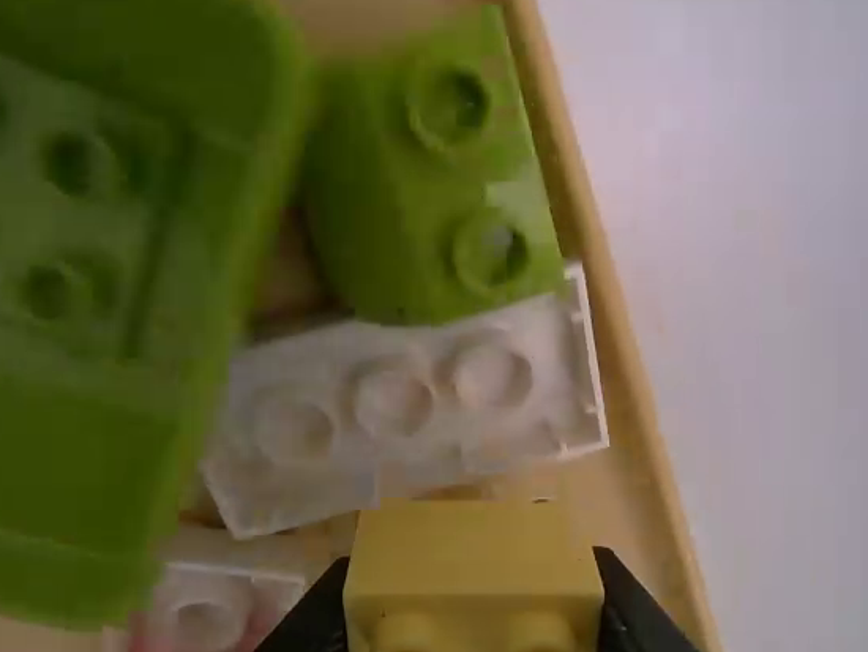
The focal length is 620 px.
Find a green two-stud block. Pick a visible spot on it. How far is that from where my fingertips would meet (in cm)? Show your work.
Where the fingertips would meet: at (472, 588), depth ≈ 9.5 cm
Green two-stud block: at (448, 169), depth ≈ 7.1 cm
Ahead = object depth − fingertip depth = 7.1 − 9.5 = -2.4 cm
Right of the fingertips ≈ -0.3 cm
Down from the fingertips ≈ -5.7 cm
Distance = √(ahead² + right² + down²) = √((-2.4)² + (-0.3)² + (-5.7)²) = 6.2 cm
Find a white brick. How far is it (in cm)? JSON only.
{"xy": [401, 393], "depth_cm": 9.8}
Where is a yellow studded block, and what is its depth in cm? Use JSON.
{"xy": [472, 565], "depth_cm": 7.9}
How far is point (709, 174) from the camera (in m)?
0.105
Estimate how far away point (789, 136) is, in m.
0.104
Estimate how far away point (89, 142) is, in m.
0.063
